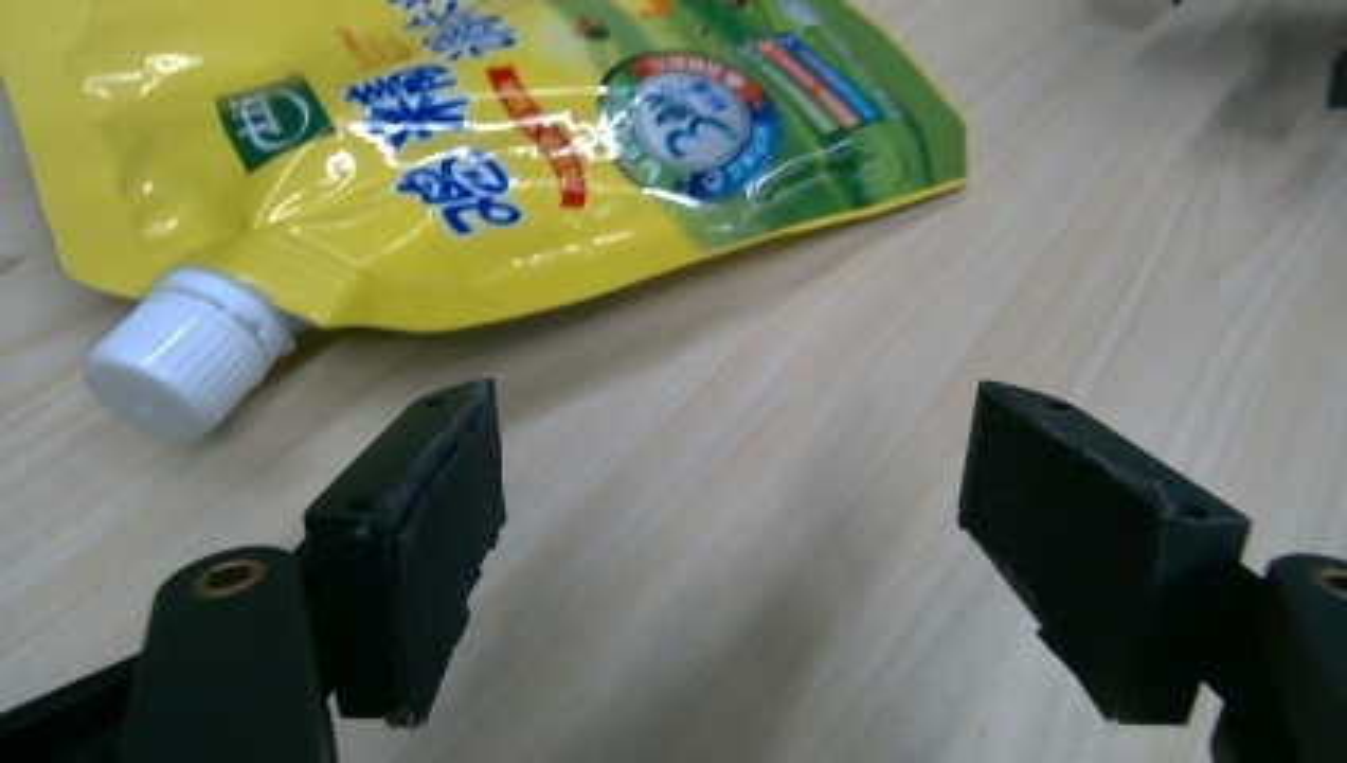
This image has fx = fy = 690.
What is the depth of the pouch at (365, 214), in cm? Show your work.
Physical span: about 17.3 cm
Endpoints: (46, 214), (875, 214)
Span in the image = 875 - 46 = 829 px
Depth = focal length * physical span / span in the image = 690 * 17.3 / 829 = 14.4 cm
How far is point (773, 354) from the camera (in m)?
0.154
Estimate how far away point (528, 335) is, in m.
0.149
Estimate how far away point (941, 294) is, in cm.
16.9
